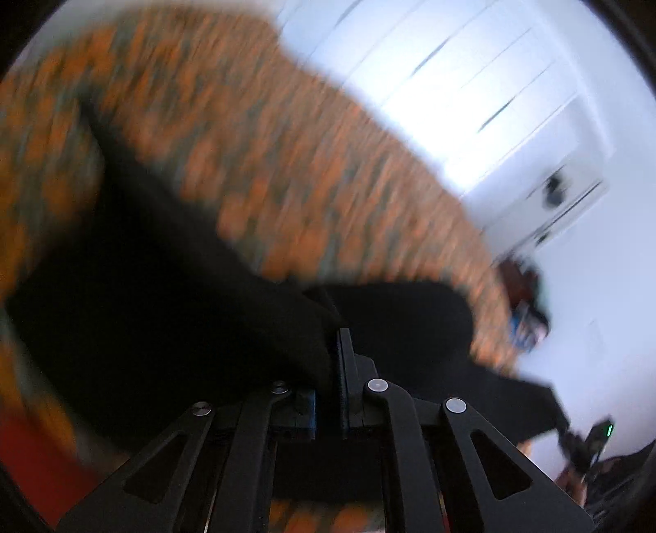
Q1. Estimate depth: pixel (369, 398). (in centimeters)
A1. It's about 7.3 centimeters away.

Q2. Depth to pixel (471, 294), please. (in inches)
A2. 28.2 inches or so.

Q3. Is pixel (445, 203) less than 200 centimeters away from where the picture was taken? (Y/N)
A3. Y

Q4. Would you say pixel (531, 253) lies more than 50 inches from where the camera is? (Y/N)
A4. Y

